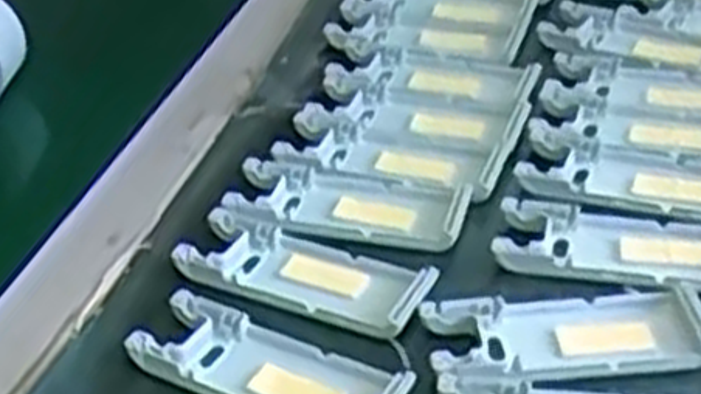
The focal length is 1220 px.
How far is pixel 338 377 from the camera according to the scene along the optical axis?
454mm

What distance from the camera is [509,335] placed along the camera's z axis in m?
0.474

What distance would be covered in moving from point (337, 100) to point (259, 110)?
4.0cm

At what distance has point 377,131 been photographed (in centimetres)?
60.1

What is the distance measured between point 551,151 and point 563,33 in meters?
0.120

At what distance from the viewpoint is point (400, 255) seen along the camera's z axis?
51.8 centimetres

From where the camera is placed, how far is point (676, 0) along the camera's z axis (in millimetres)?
697

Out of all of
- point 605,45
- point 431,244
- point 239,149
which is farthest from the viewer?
point 605,45

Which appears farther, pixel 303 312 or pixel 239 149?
pixel 239 149

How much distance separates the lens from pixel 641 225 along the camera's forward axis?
52.9 cm

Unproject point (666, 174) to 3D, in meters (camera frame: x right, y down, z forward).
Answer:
(0.141, -0.010, 0.560)

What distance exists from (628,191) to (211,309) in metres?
0.197

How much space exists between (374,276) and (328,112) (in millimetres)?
128

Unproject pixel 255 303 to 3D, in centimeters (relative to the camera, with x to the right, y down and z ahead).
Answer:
(-3.9, 4.3, 49.3)

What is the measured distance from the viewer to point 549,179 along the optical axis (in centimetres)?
55.0

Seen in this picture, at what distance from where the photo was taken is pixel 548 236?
0.523 meters

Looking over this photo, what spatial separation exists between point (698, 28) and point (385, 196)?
0.232 m

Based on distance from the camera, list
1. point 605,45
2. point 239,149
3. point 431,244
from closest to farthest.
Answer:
point 431,244 → point 239,149 → point 605,45

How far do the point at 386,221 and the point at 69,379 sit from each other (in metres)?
0.161

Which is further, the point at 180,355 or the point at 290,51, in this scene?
the point at 290,51

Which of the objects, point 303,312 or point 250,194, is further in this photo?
point 250,194

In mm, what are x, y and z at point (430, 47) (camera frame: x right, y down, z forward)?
(43, -81, 667)

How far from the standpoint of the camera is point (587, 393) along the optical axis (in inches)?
17.44
